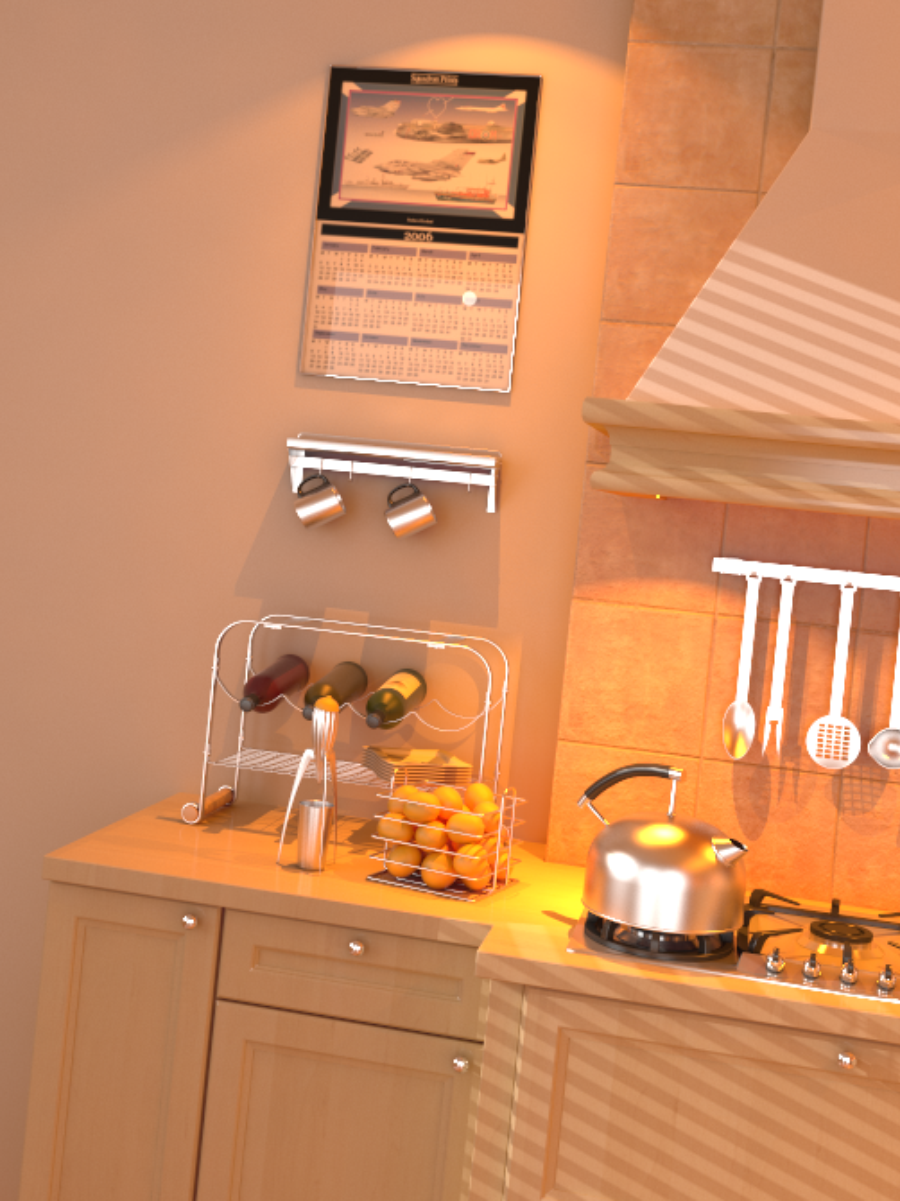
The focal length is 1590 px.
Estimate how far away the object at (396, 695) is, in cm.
289.8
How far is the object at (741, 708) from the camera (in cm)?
273.8
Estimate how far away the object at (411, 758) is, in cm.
288.5
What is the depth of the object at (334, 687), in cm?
292.1
